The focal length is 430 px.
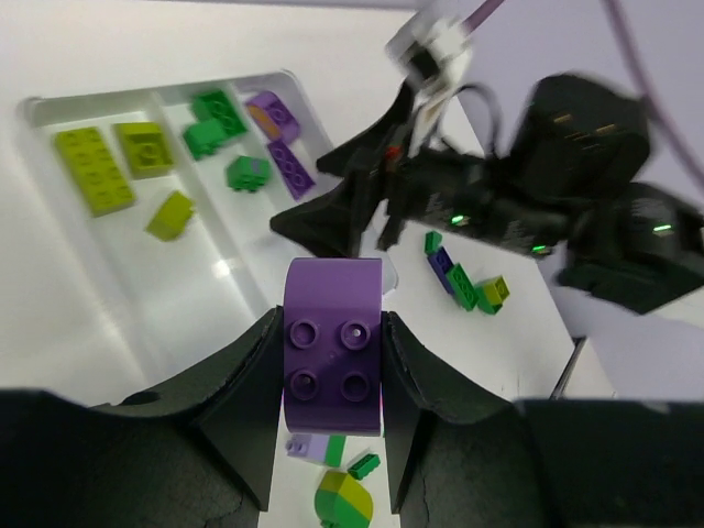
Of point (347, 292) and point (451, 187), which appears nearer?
point (347, 292)

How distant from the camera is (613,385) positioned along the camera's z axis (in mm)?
868

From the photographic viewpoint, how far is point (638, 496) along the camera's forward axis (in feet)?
0.097

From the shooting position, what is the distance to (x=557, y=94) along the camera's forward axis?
0.229 metres

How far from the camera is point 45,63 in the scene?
1.129 ft

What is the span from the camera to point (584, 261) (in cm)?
27.7

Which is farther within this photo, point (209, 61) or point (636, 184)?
point (209, 61)

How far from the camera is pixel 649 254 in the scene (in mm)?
256

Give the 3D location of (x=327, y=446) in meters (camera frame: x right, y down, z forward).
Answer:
(-0.021, 0.161, 0.385)

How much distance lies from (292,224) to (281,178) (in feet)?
0.378

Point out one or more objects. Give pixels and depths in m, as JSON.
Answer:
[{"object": "purple arched lego", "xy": [331, 342], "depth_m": 0.134}]

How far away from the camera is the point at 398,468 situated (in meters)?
0.089

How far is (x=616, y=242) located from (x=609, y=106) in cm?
8.8

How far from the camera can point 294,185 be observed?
17.61 inches

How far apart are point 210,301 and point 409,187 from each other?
0.669 ft

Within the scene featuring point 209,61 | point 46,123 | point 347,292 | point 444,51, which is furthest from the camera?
point 209,61

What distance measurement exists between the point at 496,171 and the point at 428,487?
265mm

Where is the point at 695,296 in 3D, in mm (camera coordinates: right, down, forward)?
(226, 19, 279)
